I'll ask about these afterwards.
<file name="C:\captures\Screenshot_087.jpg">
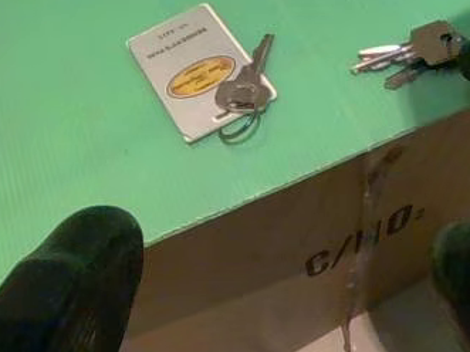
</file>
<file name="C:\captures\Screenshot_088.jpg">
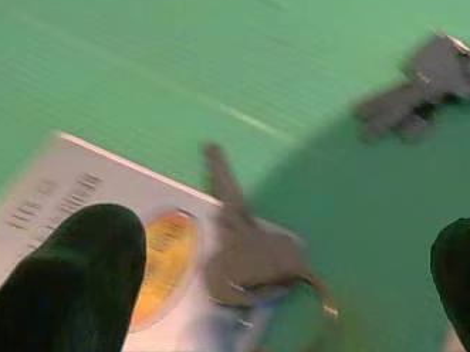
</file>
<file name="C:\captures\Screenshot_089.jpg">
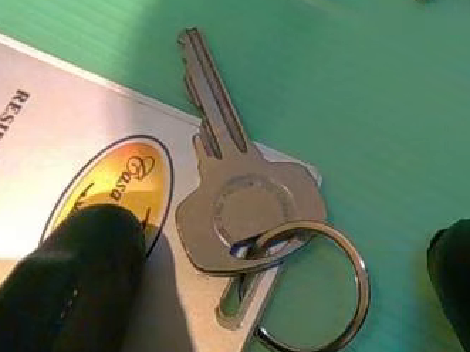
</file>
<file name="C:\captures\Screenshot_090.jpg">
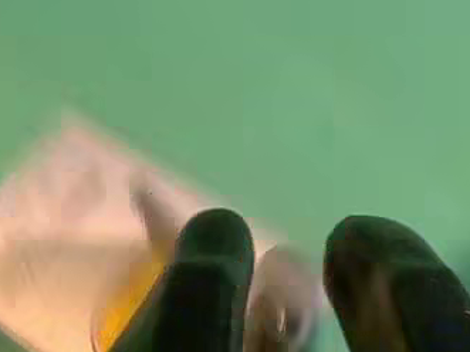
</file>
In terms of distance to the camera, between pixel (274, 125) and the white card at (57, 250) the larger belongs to pixel (274, 125).
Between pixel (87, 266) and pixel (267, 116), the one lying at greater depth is pixel (267, 116).
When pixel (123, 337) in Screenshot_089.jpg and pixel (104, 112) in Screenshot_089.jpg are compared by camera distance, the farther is pixel (104, 112) in Screenshot_089.jpg.
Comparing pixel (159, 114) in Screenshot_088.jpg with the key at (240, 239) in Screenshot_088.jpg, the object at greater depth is pixel (159, 114) in Screenshot_088.jpg.
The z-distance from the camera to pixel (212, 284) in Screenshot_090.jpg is 71 mm.
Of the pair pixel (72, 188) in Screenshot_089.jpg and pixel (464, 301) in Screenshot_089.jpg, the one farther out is pixel (72, 188) in Screenshot_089.jpg.
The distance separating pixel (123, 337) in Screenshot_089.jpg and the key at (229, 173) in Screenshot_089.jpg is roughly 36 mm.
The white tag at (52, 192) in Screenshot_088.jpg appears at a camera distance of 155 mm.
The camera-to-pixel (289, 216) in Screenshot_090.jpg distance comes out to 133 mm.
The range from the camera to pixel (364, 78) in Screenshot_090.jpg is 157 mm.
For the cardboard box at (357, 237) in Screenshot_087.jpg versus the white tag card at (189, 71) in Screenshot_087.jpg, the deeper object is the cardboard box.
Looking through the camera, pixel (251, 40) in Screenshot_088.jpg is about 191 mm away.
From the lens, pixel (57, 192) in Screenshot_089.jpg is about 114 mm away.
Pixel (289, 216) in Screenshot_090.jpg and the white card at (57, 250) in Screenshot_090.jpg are 52 mm apart.
